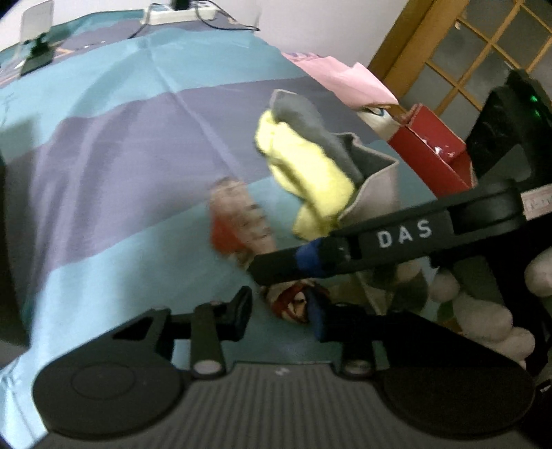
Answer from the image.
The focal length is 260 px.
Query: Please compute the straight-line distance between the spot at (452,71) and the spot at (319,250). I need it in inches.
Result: Around 54.5in
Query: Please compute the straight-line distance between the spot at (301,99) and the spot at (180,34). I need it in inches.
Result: Around 12.3in
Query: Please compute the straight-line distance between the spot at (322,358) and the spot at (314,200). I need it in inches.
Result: Around 4.5in
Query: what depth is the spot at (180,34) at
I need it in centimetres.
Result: Around 33.2cm
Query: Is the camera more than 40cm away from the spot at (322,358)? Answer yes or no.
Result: No
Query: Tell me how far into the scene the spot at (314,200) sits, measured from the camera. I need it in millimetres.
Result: Around 190mm
